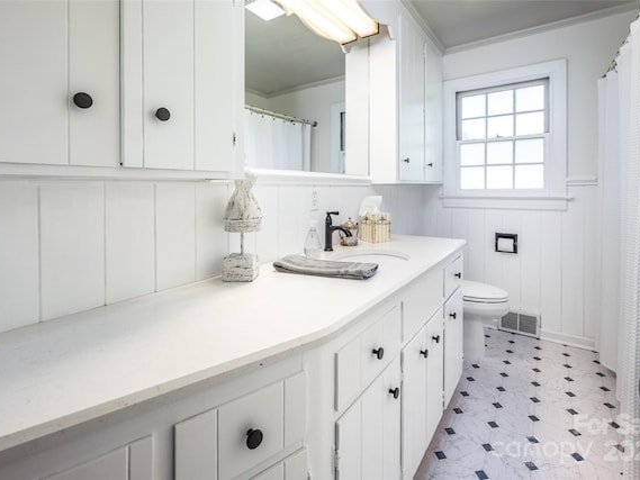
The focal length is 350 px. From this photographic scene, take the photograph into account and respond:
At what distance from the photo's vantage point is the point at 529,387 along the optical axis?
2169mm

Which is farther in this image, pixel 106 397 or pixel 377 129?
pixel 377 129

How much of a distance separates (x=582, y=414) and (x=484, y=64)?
2.69m

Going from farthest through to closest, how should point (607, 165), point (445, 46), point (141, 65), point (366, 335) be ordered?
point (445, 46)
point (607, 165)
point (366, 335)
point (141, 65)

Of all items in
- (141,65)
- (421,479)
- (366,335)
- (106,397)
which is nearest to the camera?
(106,397)

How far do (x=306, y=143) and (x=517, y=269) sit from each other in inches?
88.0

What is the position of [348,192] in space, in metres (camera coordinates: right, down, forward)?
(0.17, -0.29, 2.14)

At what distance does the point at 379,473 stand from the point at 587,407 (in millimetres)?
1601

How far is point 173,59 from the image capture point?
2.73ft

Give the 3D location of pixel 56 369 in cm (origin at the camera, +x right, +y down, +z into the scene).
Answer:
(-43, 21, 59)

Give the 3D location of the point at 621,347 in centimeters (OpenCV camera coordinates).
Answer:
(163, 58, 186)

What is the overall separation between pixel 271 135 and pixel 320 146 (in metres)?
0.42

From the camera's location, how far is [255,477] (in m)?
0.66

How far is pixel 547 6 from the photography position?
2.45 meters

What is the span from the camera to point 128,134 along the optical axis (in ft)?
2.46

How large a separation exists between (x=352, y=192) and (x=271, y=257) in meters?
0.86

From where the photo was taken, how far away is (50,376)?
569 mm

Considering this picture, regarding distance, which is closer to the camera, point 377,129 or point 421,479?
point 421,479

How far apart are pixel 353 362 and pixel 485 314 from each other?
1721 mm

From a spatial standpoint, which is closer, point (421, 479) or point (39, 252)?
point (39, 252)

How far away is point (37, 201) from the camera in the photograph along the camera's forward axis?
2.66 feet

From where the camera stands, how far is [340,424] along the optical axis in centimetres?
85

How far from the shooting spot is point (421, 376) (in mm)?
1398
